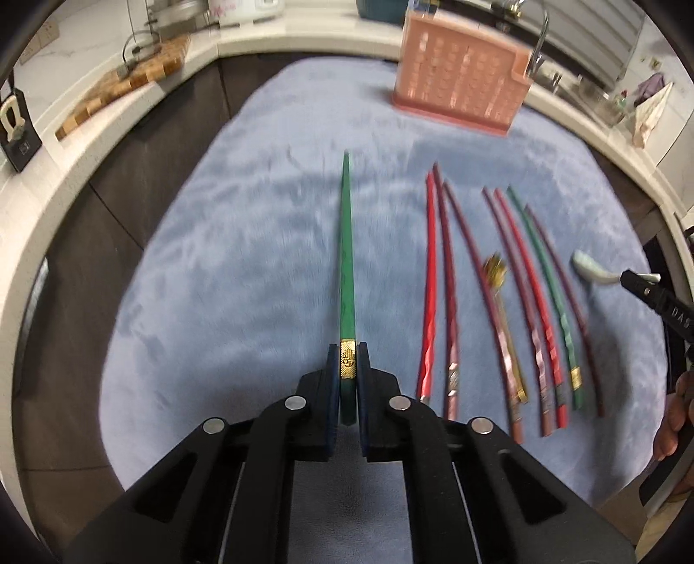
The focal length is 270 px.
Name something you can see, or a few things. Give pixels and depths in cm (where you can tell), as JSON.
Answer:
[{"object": "gold spoon", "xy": [497, 271], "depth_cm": 18.9}, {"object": "blue mat", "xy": [243, 243], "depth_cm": 19.0}, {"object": "wooden cutting board", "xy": [126, 83]}, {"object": "green chopstick", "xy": [347, 243]}, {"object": "pink perforated utensil holder", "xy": [464, 83], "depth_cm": 24.7}]

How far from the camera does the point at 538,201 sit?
24.7cm

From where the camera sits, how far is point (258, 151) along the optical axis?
246mm

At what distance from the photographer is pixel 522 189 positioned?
0.253 metres

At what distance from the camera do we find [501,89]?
0.241m

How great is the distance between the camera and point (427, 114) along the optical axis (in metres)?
0.304

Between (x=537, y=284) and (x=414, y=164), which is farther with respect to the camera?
(x=414, y=164)

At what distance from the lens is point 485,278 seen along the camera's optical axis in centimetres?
19.4

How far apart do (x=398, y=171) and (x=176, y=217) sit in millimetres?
218

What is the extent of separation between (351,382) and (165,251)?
18.8 centimetres

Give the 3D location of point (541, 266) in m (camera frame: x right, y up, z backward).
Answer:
(0.188, 0.015, -0.208)

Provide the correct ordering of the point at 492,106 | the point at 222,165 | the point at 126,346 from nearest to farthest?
the point at 126,346, the point at 222,165, the point at 492,106

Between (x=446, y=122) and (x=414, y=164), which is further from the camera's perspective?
(x=446, y=122)

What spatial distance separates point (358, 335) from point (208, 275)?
115 millimetres

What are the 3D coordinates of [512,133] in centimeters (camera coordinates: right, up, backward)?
(26.8, 24.0, -32.2)

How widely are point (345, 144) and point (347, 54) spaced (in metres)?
0.368

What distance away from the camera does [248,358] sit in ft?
0.512

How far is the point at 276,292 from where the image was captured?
0.176 meters
